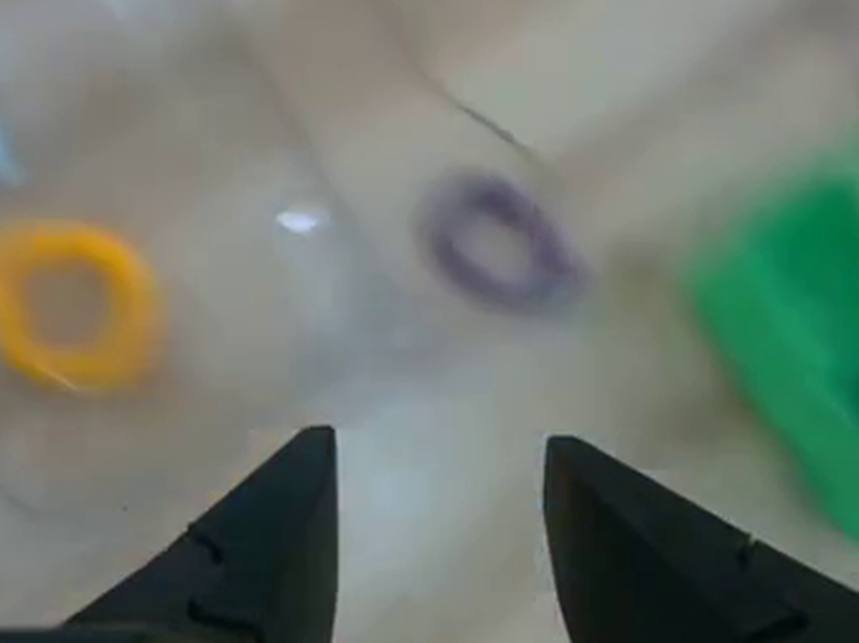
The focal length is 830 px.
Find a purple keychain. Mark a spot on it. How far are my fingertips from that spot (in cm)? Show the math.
Where the fingertips would meet: pixel (454, 469), depth: about 11.0 cm
Purple keychain: pixel (481, 199), depth: about 30.0 cm
Ahead = object depth - fingertip depth = 30.0 - 11.0 = 19.0 cm
Right of the fingertips: about 2.8 cm
Down from the fingertips: about -6.5 cm
Total distance = sqrt(ahead^2 + right^2 + down^2) = sqrt(19.0^2 + 2.8^2 + (-6.5)^2) = 20.3 cm
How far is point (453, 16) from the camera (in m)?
0.304
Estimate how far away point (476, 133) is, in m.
0.302
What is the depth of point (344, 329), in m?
0.284
